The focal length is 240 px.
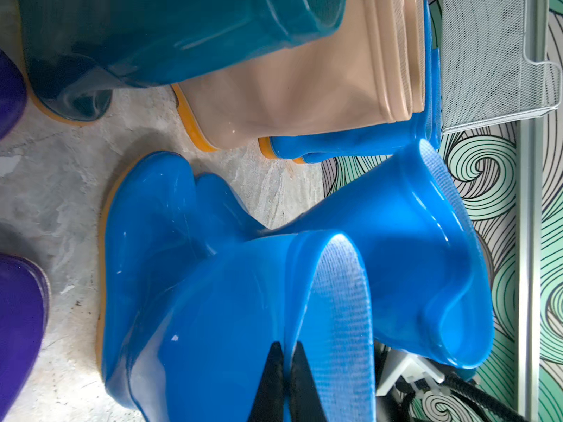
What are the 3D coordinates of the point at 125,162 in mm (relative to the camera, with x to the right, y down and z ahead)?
(-176, -51, 272)

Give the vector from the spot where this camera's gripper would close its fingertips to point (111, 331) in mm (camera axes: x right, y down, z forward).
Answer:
(-172, 60, 143)

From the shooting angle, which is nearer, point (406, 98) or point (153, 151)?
point (406, 98)

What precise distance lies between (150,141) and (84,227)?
0.377 ft

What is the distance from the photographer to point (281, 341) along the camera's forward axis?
9.1cm

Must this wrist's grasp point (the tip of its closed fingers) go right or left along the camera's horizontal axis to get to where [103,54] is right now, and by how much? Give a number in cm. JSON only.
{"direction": "left", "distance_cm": 9.6}

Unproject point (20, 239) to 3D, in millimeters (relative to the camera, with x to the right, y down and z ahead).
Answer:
(-225, 23, 208)

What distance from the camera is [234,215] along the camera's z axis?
1.148 ft

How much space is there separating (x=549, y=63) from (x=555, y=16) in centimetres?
7.4

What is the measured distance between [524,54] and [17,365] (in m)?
0.744

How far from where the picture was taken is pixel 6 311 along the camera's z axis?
17.9cm

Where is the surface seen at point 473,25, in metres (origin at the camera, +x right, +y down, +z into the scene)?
(0.346, -0.311, 0.423)

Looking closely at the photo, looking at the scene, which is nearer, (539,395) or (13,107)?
(13,107)

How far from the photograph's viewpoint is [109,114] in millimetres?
263

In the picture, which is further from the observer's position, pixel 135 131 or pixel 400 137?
pixel 400 137

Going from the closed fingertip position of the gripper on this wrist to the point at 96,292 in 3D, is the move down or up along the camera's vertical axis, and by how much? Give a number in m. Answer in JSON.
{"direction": "down", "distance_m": 0.026}

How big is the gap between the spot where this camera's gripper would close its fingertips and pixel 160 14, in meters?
0.137

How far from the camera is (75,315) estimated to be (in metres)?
0.233

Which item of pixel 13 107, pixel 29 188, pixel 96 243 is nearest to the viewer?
pixel 13 107

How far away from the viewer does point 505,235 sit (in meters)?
0.485

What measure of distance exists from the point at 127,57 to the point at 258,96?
0.519ft

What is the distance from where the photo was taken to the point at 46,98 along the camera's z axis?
0.635ft

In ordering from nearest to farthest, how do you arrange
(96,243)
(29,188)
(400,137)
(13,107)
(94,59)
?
(94,59) → (13,107) → (29,188) → (96,243) → (400,137)

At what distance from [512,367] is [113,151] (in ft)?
2.713

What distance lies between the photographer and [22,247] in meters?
0.209

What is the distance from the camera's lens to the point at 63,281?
22.8 cm

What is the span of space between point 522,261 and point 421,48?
1.504ft
